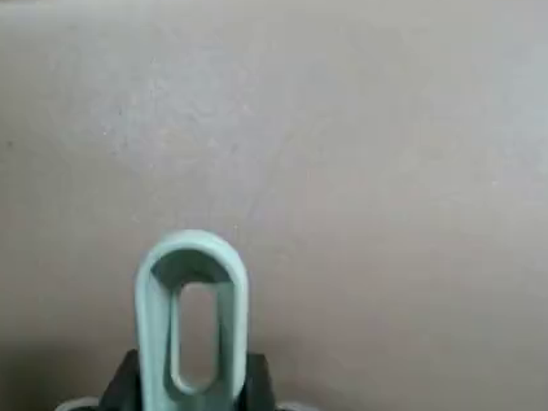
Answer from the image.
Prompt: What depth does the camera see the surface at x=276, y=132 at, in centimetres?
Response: 24.7 centimetres.

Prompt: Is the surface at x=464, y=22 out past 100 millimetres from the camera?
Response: Yes.

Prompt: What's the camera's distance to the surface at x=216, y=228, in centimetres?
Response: 23.8 centimetres.

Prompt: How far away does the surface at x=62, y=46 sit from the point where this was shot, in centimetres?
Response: 24.9 centimetres.

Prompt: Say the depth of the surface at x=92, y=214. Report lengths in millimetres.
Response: 237 millimetres.

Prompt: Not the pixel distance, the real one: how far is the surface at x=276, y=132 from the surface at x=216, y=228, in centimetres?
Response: 5.5 centimetres.

